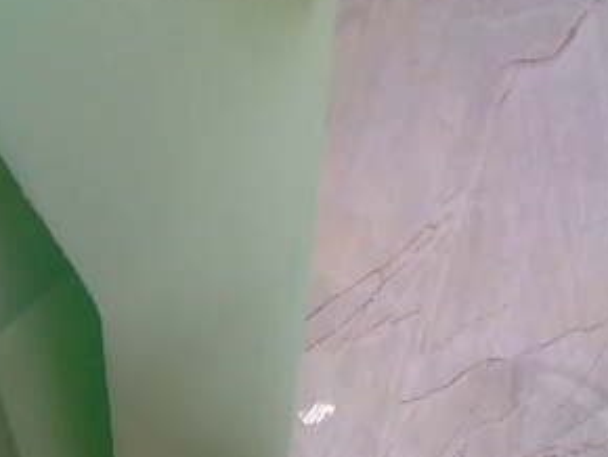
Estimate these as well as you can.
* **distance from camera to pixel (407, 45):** 10.5 cm
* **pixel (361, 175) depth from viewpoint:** 10.3 cm
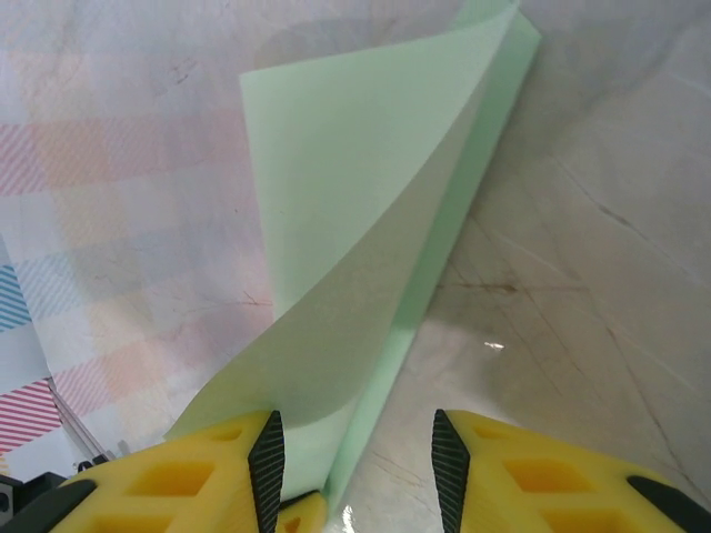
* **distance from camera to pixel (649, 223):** 6.7 cm
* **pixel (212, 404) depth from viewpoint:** 8.4 cm
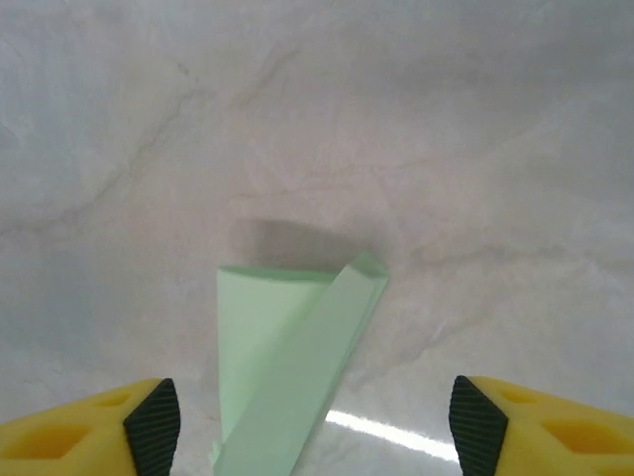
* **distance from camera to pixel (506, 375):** 16.1 cm
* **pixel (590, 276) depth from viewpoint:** 14.5 cm
